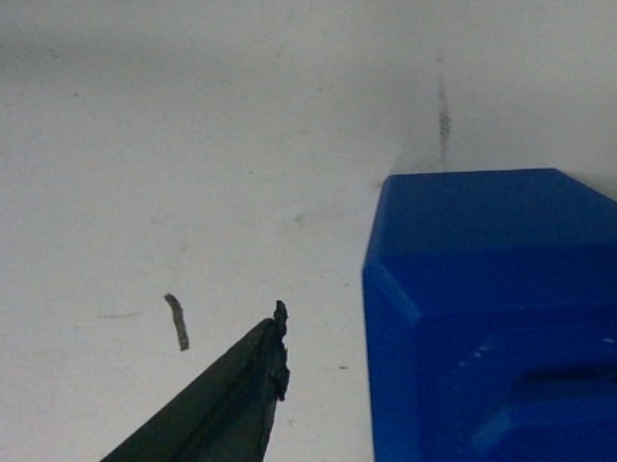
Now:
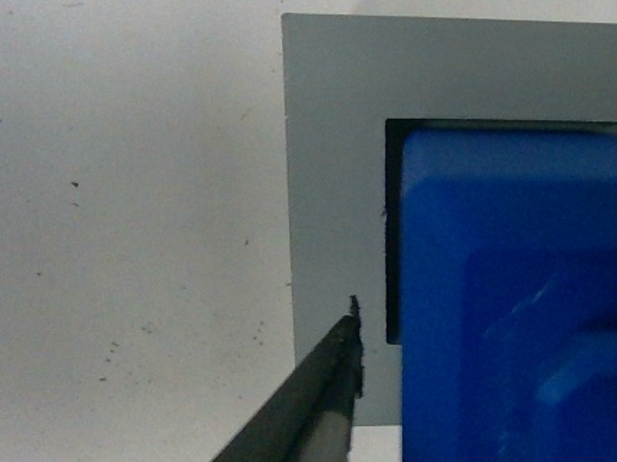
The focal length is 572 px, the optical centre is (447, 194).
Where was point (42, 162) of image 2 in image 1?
out of view
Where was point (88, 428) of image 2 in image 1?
out of view
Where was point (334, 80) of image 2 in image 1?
out of view
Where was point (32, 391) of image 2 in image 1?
out of view
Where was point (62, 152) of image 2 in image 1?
out of view
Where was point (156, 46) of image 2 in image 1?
out of view
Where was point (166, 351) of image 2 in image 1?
out of view
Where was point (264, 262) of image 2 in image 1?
out of view
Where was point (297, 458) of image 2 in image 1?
on the gripper
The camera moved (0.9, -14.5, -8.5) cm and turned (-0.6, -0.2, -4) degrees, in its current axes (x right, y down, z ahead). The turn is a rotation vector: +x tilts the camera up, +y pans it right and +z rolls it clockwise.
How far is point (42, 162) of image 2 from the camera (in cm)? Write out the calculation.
In image 1: out of view, so can't triangulate
Depth ≈ 18.8 cm
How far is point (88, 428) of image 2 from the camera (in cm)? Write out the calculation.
In image 1: out of view, so can't triangulate
Depth ≈ 20.5 cm
